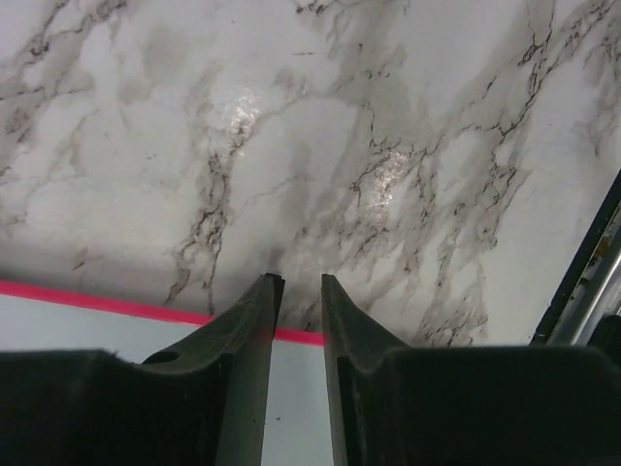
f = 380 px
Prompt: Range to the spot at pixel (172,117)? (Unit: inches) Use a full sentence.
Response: From where the picture was taken, the spot at pixel (172,117) is about 7.5 in away.

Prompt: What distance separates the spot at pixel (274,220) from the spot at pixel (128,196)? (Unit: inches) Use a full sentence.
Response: distance from the spot at pixel (274,220) to the spot at pixel (128,196) is roughly 3.0 in

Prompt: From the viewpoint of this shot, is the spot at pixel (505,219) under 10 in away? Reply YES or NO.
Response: YES.

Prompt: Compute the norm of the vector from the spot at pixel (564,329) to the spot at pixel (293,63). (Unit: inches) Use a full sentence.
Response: The actual distance between the spot at pixel (564,329) and the spot at pixel (293,63) is close to 8.8 in.

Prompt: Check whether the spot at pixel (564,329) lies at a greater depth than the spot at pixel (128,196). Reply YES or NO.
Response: YES.

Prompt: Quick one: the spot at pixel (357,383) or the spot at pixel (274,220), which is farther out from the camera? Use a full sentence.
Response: Of the spot at pixel (274,220) and the spot at pixel (357,383), the one farther from the camera is the spot at pixel (274,220).

